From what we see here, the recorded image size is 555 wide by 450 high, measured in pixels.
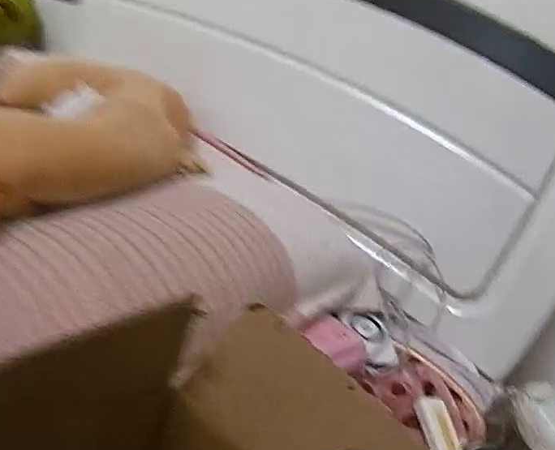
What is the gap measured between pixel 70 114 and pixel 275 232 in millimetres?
262

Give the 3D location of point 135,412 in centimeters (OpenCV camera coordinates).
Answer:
(-7.6, 10.0, 24.7)

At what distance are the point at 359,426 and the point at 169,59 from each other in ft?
2.125

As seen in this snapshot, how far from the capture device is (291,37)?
63.6 cm

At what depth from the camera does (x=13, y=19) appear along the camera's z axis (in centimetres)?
69.3

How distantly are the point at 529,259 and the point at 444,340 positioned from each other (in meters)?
0.146

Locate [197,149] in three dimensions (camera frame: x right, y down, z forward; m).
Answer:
(-0.101, -0.100, 0.640)

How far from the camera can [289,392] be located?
243mm

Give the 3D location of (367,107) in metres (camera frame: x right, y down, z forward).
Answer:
(0.114, -0.148, 0.601)

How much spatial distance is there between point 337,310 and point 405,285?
0.365 feet

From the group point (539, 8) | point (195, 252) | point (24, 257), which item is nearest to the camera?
point (24, 257)

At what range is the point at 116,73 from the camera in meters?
0.616

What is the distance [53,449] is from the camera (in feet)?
0.686

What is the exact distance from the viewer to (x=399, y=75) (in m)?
0.578

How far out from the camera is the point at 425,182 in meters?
0.577

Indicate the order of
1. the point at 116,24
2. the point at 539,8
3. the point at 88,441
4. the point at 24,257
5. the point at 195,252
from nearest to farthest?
1. the point at 88,441
2. the point at 24,257
3. the point at 195,252
4. the point at 539,8
5. the point at 116,24

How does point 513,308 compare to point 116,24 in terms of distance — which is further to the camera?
point 116,24

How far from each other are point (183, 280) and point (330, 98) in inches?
13.54

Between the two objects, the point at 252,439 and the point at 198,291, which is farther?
the point at 198,291

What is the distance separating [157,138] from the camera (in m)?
0.534

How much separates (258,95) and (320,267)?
28.5 cm

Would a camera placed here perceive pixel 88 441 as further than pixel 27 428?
Yes

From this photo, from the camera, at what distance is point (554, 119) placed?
19.57 inches
